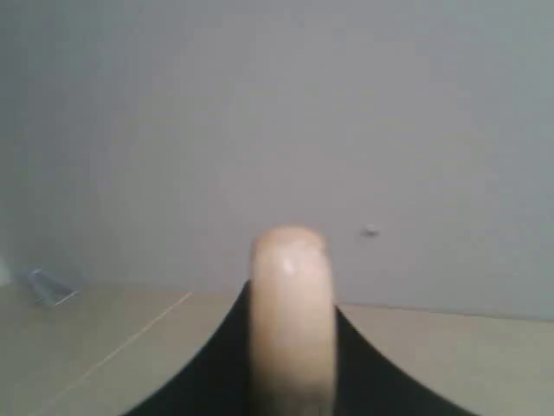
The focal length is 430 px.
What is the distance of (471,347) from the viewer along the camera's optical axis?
0.496 m

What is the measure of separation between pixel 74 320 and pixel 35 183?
15.22 inches

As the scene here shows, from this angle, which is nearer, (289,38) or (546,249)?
(546,249)

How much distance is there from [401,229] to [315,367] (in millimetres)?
506

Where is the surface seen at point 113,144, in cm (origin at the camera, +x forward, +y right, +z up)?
(84.5, -31.8, 9.3)

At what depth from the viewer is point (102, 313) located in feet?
3.432

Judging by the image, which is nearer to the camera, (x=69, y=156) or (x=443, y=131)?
(x=443, y=131)

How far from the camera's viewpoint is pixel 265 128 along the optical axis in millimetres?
608

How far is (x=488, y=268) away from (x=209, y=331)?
1.562 feet

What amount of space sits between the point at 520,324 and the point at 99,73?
2.471ft

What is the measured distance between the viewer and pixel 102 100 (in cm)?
80.6

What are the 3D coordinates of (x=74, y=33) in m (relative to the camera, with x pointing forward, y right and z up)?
(0.758, -0.354, 0.278)

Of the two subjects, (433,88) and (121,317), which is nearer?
(433,88)

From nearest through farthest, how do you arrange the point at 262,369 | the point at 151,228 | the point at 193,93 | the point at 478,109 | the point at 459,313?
1. the point at 262,369
2. the point at 478,109
3. the point at 459,313
4. the point at 193,93
5. the point at 151,228

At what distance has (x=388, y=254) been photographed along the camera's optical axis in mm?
586

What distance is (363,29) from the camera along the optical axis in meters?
0.462

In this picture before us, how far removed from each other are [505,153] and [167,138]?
521 mm

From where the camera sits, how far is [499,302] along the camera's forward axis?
0.514m

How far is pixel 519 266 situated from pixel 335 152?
249mm

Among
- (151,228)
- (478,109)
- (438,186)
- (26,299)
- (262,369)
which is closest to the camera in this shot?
(262,369)

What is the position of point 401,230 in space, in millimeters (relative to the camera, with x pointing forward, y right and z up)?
(557, 164, -51)

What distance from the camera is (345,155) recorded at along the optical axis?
554 millimetres

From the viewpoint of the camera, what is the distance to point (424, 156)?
49.1 centimetres
